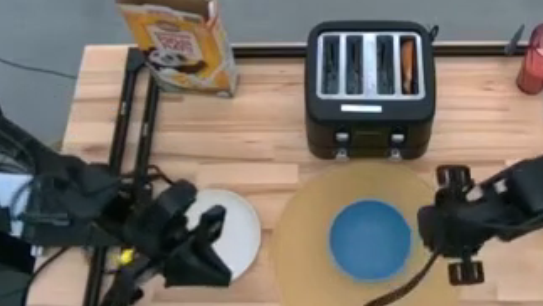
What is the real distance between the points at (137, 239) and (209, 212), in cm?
9.7
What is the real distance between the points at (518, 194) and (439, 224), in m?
0.108
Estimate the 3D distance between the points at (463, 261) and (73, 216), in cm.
53.8
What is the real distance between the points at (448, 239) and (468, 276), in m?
0.131
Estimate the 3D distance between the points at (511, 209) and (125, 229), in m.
0.503
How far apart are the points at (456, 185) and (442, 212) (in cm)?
13.8
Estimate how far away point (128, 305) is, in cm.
61.7
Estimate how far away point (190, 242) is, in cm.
69.5
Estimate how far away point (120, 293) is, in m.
0.610
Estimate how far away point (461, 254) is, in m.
0.811
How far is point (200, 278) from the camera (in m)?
0.660
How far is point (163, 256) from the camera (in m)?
0.644
